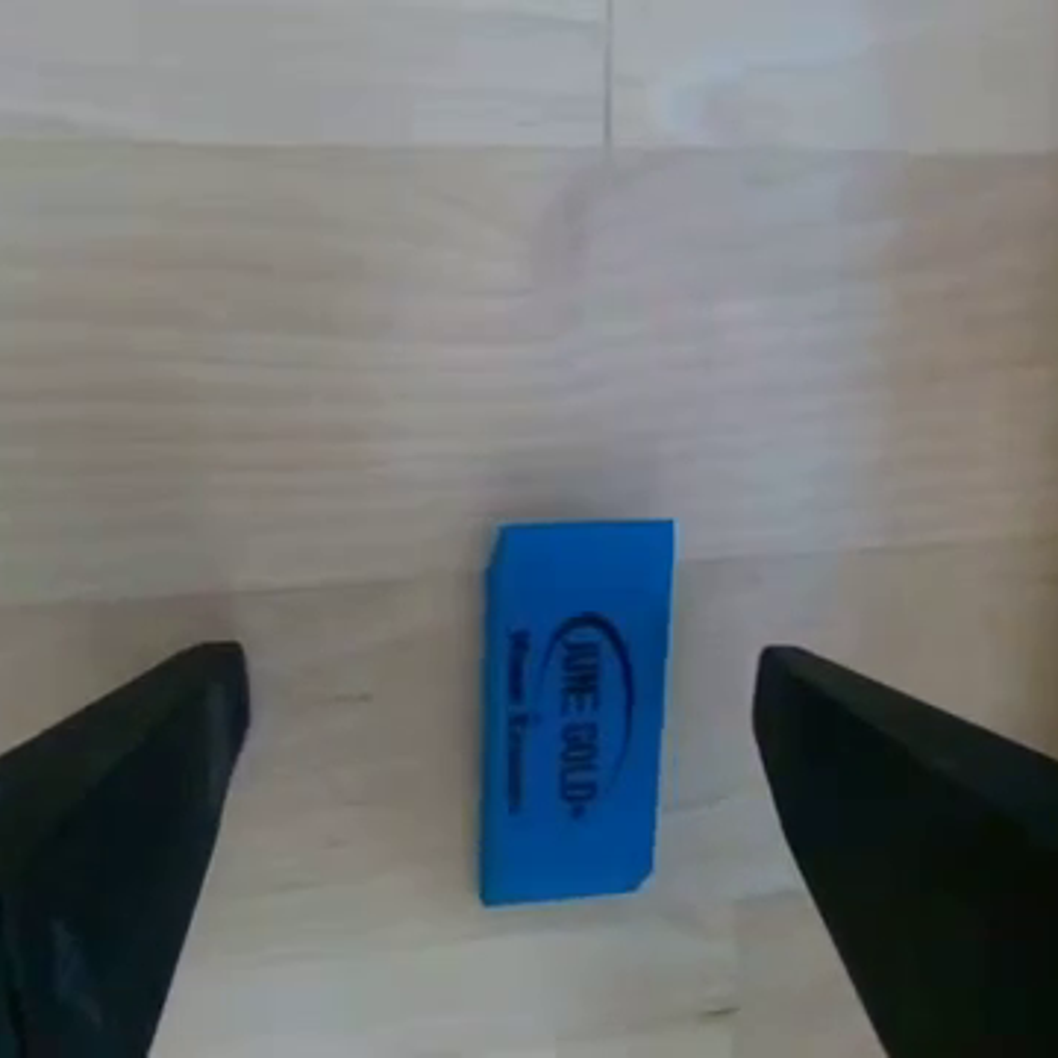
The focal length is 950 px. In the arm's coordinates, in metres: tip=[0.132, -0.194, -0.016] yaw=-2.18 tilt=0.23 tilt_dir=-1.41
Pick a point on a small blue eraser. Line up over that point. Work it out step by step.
Small blue eraser: pixel (580, 577)
Where the gripper would land: (507, 688)
Error right in the picture ≈ 0.007 m
Error up in the picture ≈ 0.013 m
Picture right, in the arm's axes = (cos(yaw), sin(yaw)) = (cos(-2.18), sin(-2.18)) = (-0.572, -0.820)
Picture up, in the arm's axes = (-sin(yaw), cos(yaw)) = (0.820, -0.572)
Move = error right × picture right + error up × picture up = 0.007 × (-0.572, -0.820) + 0.013 × (0.820, -0.572) = (0.007, -0.013) m
Goal = tip + move = (0.132, -0.194) + (0.007, -0.013) = (0.139, -0.207) m
Length of the move = √(0.007² + (-0.013)²) = 0.015 m
Lined up to begin with (within 0.02 m)? 0.015 < 0.02, so yes
